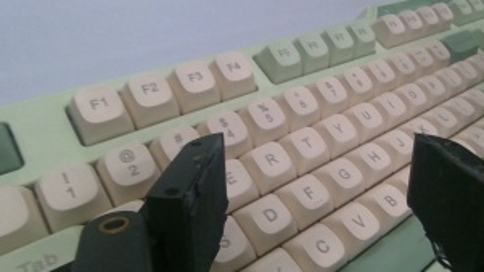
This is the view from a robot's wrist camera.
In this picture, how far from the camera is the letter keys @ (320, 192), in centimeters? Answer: 13.3 centimeters
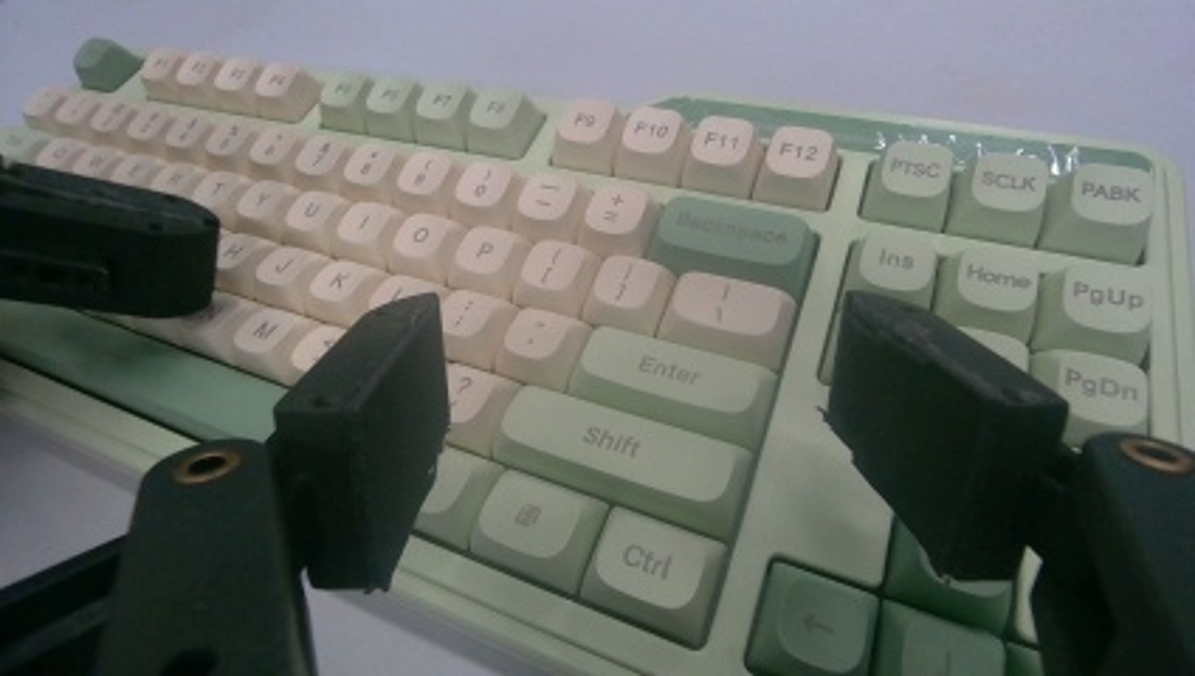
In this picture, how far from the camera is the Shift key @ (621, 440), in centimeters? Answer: 12.0 centimeters
